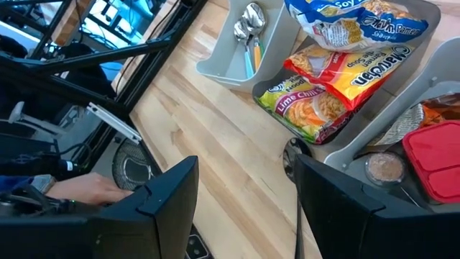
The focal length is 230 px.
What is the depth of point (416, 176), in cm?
23.0
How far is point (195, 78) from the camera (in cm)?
53.9
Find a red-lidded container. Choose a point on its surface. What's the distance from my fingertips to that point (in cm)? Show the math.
Where the fingertips would meet: pixel (250, 167), depth: about 10.9 cm
Red-lidded container: pixel (433, 160), depth: about 20.4 cm
Ahead = object depth - fingertip depth = 20.4 - 10.9 = 9.5 cm
Right of the fingertips: about 17.1 cm
Down from the fingertips: about 1.0 cm
Distance = sqrt(ahead^2 + right^2 + down^2) = sqrt(9.5^2 + 17.1^2 + 1.0^2) = 19.6 cm
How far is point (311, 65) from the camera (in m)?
0.29
